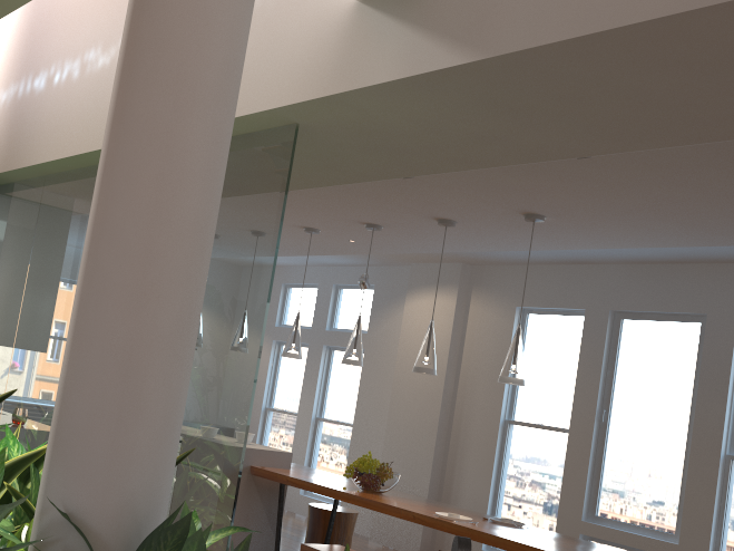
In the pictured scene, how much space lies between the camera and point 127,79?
2478 mm

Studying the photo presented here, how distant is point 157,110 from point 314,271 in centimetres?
872

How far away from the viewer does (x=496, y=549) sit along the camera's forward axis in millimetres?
8481

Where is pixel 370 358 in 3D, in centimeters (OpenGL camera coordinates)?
(3, -85, -1012)

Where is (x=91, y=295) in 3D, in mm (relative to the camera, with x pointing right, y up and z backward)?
(-678, -48, -2400)

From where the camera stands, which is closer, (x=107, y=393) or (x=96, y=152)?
(x=107, y=393)

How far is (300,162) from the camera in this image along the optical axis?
4.23m

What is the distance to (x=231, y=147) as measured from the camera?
12.9ft

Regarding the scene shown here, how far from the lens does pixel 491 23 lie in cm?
271

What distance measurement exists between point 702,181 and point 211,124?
2.83m

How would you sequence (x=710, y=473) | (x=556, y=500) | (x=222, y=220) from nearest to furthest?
(x=222, y=220) → (x=710, y=473) → (x=556, y=500)

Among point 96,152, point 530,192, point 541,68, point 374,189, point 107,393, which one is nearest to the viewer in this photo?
point 107,393

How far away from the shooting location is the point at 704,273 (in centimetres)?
747

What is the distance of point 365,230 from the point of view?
7.20 metres

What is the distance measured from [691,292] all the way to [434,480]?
2.90 meters

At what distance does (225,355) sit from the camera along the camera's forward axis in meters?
3.67

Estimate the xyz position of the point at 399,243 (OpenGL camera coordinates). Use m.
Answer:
(0.24, 0.24, -7.57)

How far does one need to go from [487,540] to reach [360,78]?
3160 millimetres

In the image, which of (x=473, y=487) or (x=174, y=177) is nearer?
(x=174, y=177)

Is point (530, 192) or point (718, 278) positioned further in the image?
point (718, 278)

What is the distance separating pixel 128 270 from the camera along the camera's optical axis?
7.82ft

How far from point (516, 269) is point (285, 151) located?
550 centimetres

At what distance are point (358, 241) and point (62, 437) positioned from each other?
18.0 ft
